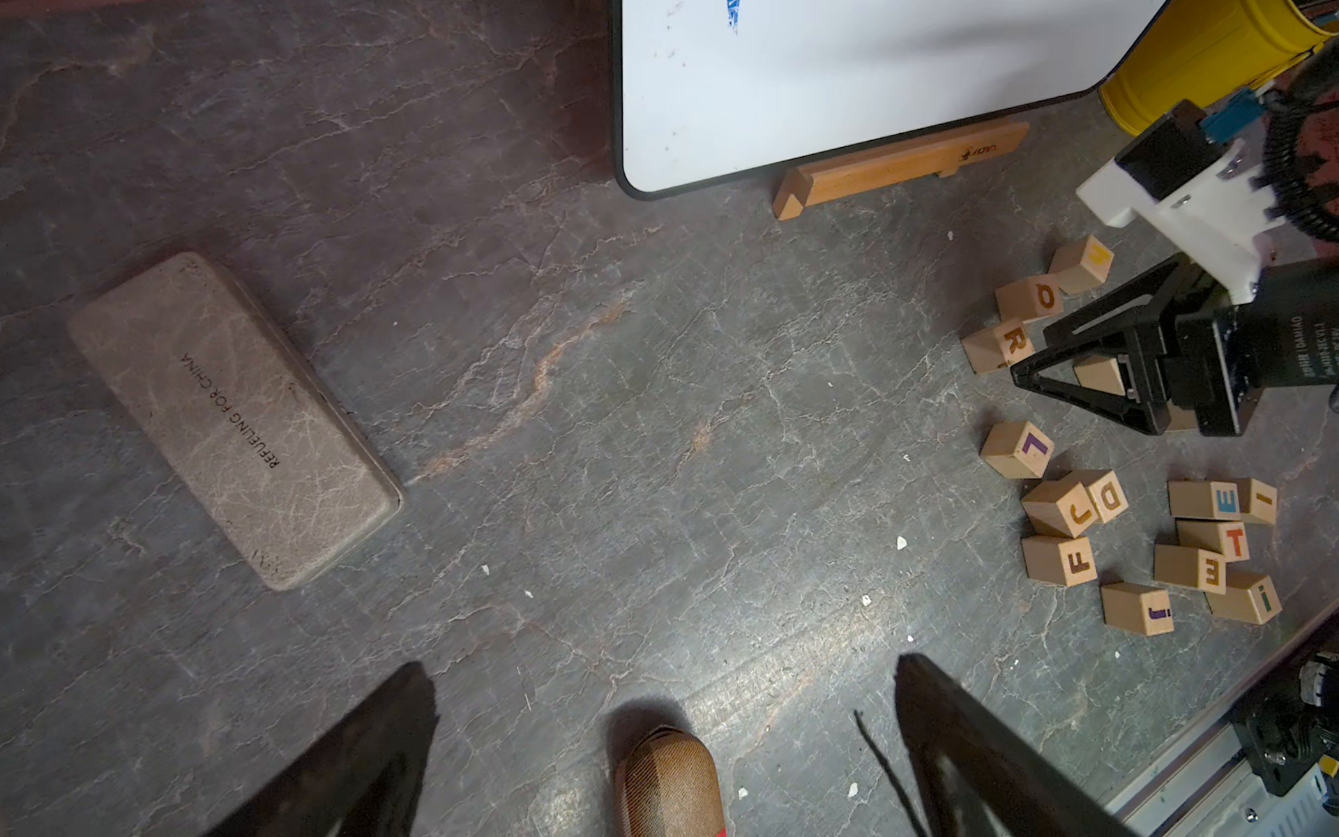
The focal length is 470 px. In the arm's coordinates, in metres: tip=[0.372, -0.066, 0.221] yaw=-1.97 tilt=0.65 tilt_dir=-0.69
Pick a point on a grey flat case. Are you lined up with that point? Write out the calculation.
Grey flat case: at (233, 421)
Spot straight below the gripper: (593, 554)
Offset right in the image ~ -0.180 m
Offset up in the image ~ 0.069 m
Image right, in the arm's axes = (cos(yaw), sin(yaw)) = (cos(-1.97), sin(-1.97)) = (-0.389, -0.921)
Image up, in the arm's axes = (-sin(yaw), cos(yaw)) = (0.921, -0.389)
Move = offset right * image right + offset up * image up = -0.180 * (-0.389, -0.921) + 0.069 * (0.921, -0.389) = (0.134, 0.139) m
Goal = tip + move = (0.372, -0.066) + (0.134, 0.139) = (0.506, 0.073) m
Length of the move = sqrt(0.134**2 + 0.139**2) = 0.193 m
Lined up (within 0.02 m)? 0.193 >= 0.02, so no
